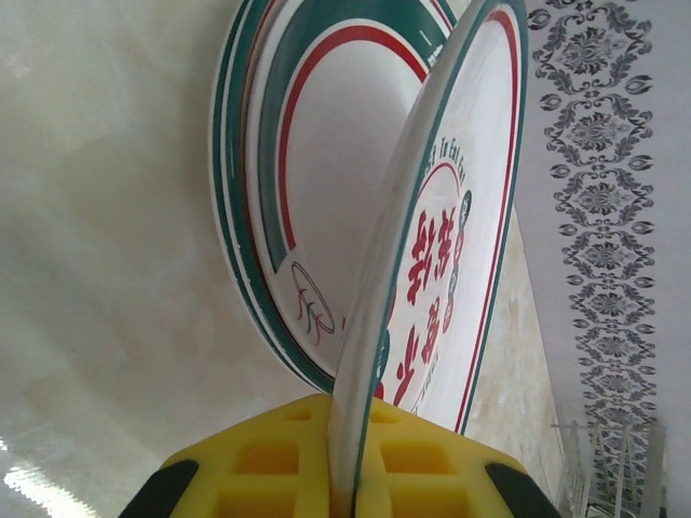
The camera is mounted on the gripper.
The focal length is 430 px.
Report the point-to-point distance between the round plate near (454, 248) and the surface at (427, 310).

approx. 28 mm

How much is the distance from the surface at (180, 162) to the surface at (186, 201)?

approx. 13 mm

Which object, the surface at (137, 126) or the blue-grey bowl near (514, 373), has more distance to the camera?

not visible

